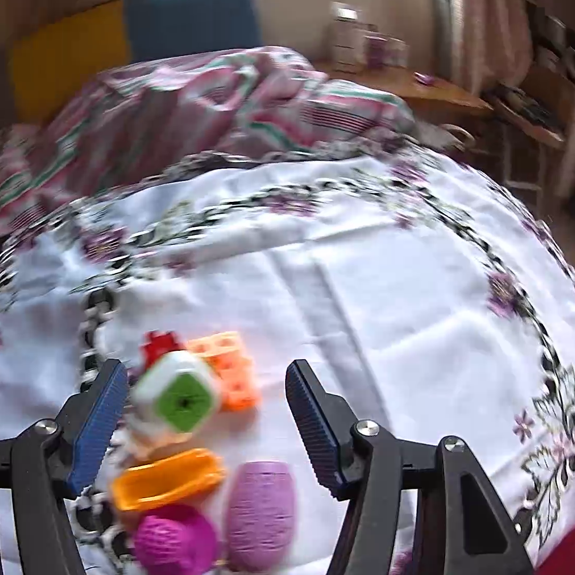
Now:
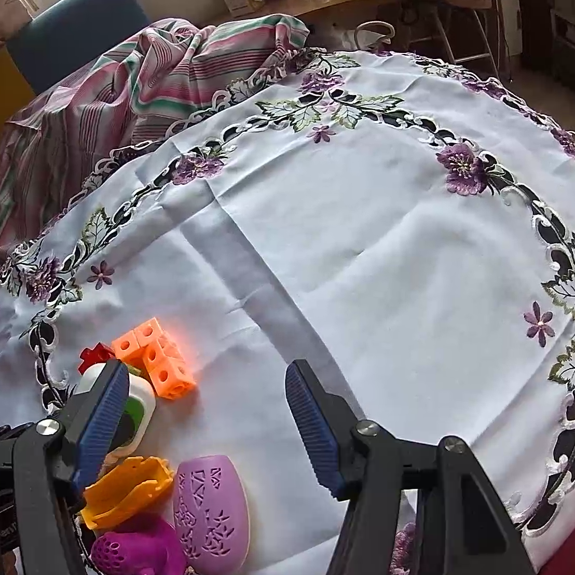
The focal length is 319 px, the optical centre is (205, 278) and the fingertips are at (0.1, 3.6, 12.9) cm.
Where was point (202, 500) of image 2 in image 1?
[265, 499]
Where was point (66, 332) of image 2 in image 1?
[131, 307]
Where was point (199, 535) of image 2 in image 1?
[258, 530]
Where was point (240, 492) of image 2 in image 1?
[296, 497]
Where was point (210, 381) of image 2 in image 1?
[277, 399]
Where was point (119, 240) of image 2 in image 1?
[207, 241]
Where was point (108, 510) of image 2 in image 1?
[160, 494]
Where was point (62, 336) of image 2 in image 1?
[125, 309]
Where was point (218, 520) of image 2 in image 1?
[275, 519]
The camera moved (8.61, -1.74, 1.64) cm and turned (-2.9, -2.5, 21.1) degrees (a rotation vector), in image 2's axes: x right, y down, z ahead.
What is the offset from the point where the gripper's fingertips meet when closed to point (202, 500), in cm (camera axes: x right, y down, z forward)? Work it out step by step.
Same point in image 1: (265, 499)
Lens distortion: too large to triangulate
Depth by eye ≈ 13.7 cm
Right of the camera ≈ -0.1 cm
Down from the camera ≈ 11.5 cm
From the fingertips = (right, down, depth) − fingertips = (-0.1, 11.5, 13.7) − (0.1, 3.6, 12.9) = (-0.2, 7.9, 0.8) cm
If I closed now, would that point be between the fingertips? no
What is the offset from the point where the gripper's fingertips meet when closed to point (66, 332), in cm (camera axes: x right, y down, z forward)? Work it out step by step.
Same point in image 1: (131, 307)
Lens distortion: too large to triangulate
Depth by eye ≈ 27.9 cm
Right of the camera ≈ -13.2 cm
Down from the camera ≈ 5.1 cm
From the fingertips = (right, down, depth) − fingertips = (-13.2, 5.1, 27.9) − (0.1, 3.6, 12.9) = (-13.3, 1.5, 15.0) cm
If I closed now, would that point be between the fingertips? no
